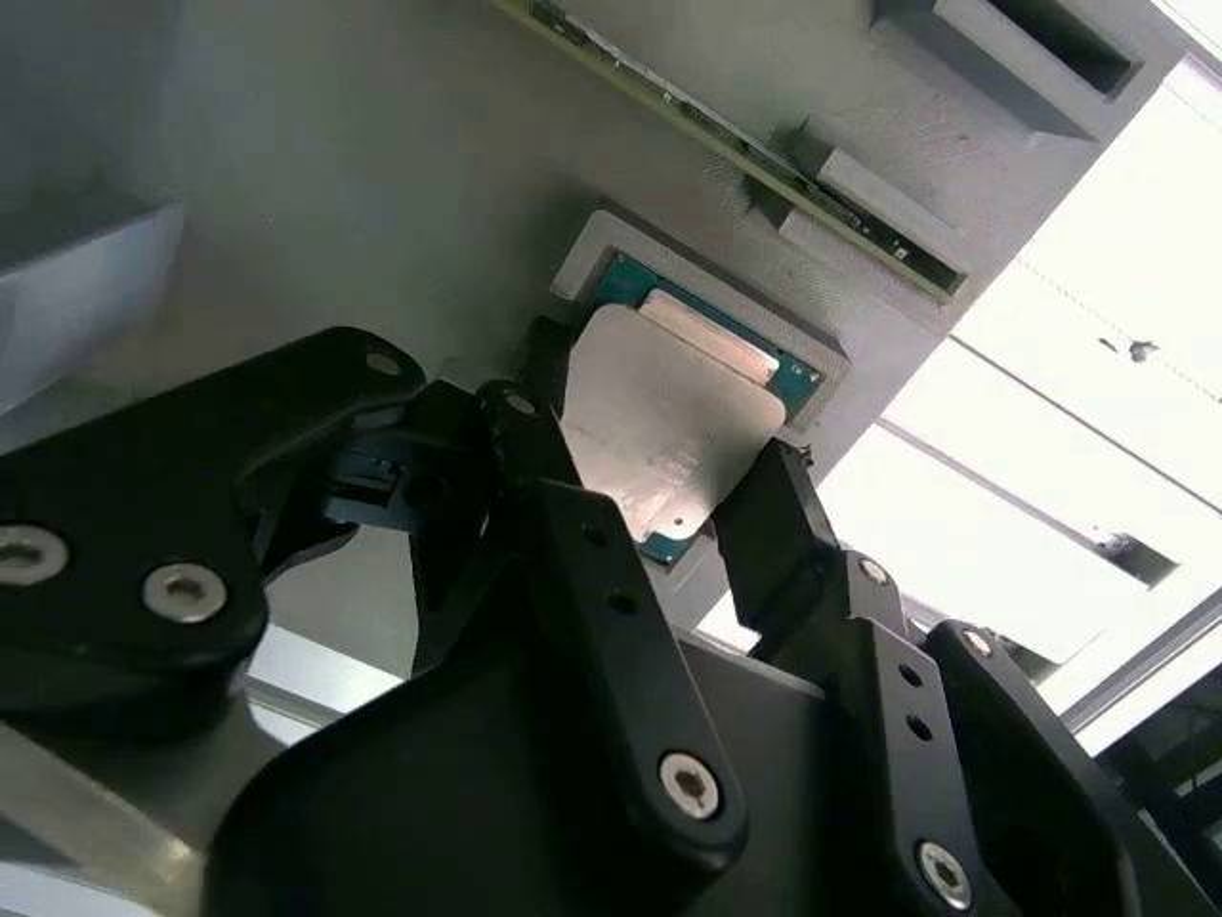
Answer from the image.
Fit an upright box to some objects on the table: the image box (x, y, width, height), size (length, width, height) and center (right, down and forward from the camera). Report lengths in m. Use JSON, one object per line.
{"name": "gray plastic slot holder", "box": [789, 130, 183, 147], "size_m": [0.029, 0.006, 0.031], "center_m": [0.044, -0.045, 0.129]}

